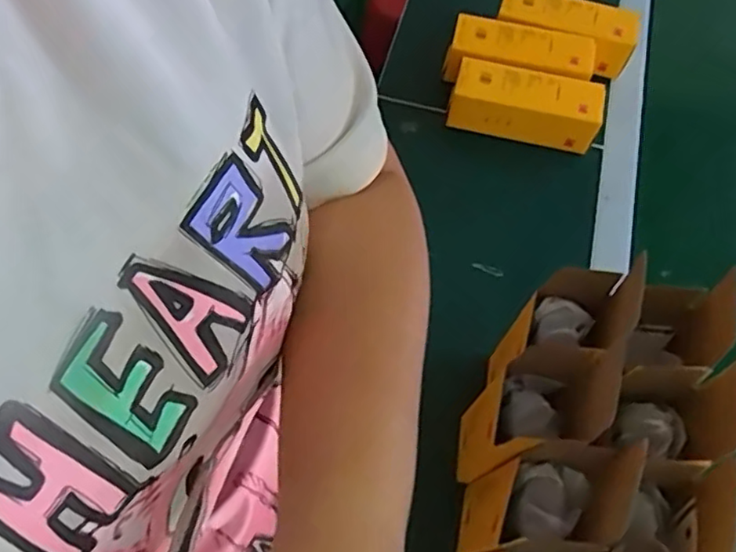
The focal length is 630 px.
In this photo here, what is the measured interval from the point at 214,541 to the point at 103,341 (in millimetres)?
223

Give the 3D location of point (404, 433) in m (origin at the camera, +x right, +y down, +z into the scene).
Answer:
(0.015, 0.064, 0.260)

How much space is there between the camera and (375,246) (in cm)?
32.0

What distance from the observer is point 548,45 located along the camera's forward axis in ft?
2.63

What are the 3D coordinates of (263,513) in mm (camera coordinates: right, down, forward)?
(-68, 154, 410)

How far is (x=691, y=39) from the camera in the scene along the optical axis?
1.28m

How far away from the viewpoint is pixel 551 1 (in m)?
0.85

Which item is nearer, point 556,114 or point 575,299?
point 575,299

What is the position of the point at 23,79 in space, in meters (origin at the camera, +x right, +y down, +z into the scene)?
(-0.107, -0.061, 0.187)

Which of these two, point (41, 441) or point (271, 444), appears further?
point (271, 444)

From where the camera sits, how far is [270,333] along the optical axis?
0.26 m

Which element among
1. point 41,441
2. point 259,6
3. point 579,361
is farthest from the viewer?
point 579,361

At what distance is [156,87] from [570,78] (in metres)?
0.68

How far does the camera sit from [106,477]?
0.641ft

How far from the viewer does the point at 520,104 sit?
2.488ft

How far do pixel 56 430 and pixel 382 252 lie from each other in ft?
0.58

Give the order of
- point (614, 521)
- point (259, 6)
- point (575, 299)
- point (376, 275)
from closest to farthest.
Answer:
point (259, 6) → point (376, 275) → point (614, 521) → point (575, 299)

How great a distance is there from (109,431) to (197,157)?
0.306 ft

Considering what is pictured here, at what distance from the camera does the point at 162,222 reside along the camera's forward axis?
0.682 feet

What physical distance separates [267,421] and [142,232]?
22.1 centimetres

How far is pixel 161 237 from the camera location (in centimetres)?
20.8

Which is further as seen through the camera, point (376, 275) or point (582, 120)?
point (582, 120)

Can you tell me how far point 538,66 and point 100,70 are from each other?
672 millimetres
